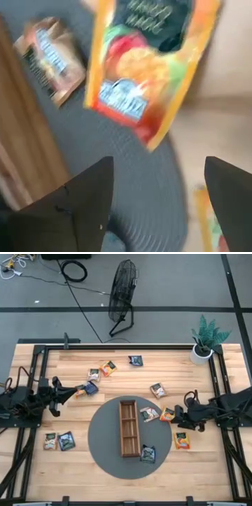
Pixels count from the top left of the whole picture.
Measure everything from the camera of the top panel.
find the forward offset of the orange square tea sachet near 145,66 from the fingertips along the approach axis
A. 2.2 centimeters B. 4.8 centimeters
A
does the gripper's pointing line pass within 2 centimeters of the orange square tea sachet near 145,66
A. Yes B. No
B
